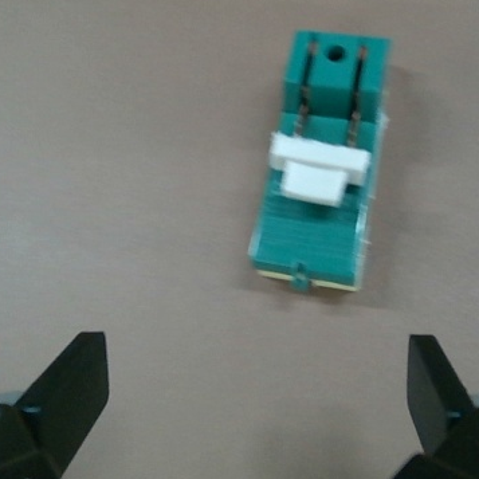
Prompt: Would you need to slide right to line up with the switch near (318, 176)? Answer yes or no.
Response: yes

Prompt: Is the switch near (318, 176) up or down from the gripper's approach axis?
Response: Go up.

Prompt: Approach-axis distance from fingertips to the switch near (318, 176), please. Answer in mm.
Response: Close to 42 millimeters.

